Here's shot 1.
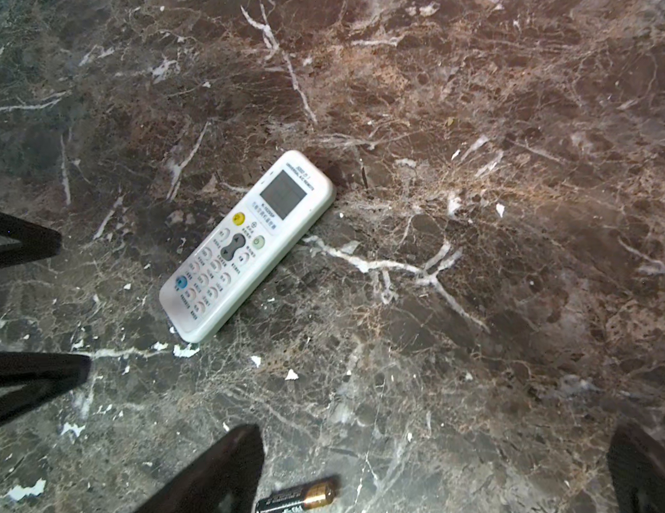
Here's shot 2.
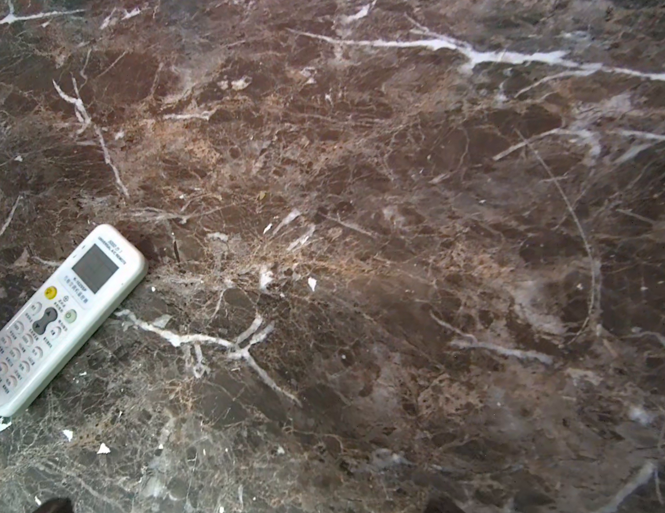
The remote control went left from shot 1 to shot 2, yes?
yes
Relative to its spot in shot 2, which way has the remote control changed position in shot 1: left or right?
right
